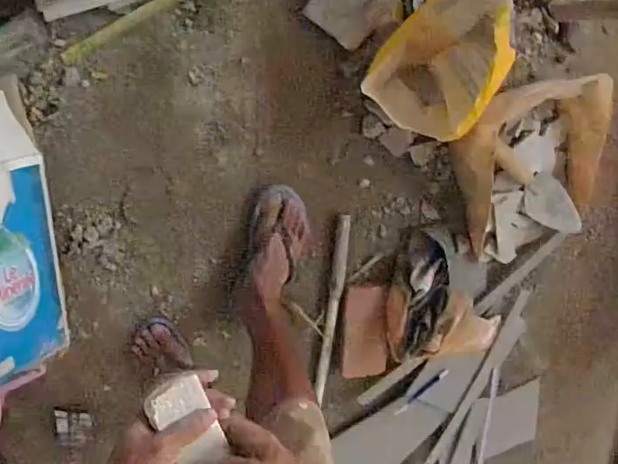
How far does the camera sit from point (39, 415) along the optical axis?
985 mm

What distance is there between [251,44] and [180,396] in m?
0.615

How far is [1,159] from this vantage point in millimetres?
685

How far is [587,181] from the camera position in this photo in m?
1.061

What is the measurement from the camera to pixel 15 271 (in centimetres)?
70.5

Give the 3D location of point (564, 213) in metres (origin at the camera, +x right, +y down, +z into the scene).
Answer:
(0.516, -0.043, 0.996)

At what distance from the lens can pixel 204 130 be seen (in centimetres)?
90.1

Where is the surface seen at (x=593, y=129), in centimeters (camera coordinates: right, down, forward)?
(57.9, -20.2, 96.3)

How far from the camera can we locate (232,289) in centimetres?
101.3

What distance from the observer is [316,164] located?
95.9cm

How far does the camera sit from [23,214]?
29.40 inches

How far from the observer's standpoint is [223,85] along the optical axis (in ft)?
2.920

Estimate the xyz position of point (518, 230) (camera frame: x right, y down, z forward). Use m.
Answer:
(0.430, -0.009, 1.045)
